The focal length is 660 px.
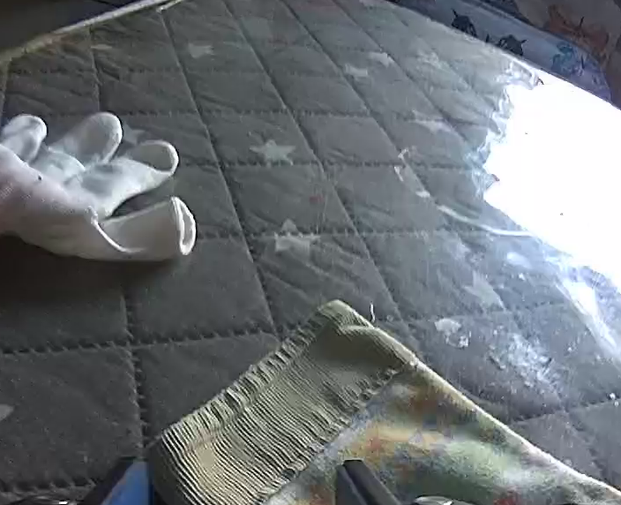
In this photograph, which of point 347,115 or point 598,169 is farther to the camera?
point 598,169

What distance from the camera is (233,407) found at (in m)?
0.201

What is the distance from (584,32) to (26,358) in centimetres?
175.4

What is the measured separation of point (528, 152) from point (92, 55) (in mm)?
292

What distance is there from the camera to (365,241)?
29.9 cm

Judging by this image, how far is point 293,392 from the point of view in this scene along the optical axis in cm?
21.3

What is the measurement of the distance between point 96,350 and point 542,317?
19.5cm

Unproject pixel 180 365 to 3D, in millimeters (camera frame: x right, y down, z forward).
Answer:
(-44, 39, 219)

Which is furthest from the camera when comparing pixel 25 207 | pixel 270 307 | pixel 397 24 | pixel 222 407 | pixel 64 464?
pixel 397 24

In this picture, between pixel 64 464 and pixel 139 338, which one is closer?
pixel 64 464

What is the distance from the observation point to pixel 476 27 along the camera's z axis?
1.548 meters

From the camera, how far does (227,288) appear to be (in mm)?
254

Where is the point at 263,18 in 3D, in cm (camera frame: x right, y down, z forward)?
(-3.5, -18.9, 50.4)

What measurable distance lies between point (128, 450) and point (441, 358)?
0.126m

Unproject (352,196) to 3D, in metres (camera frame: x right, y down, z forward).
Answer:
(0.021, -0.028, 0.326)

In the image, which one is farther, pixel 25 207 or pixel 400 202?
pixel 400 202

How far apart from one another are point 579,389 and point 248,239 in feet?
0.511

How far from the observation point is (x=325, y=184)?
329mm

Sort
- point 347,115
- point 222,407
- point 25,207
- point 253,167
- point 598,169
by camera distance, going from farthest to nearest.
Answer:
1. point 598,169
2. point 347,115
3. point 253,167
4. point 25,207
5. point 222,407

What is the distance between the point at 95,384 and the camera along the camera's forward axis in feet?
0.670

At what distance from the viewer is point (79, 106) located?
33.8cm

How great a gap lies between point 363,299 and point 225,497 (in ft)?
0.376

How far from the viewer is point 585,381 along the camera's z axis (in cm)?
26.3
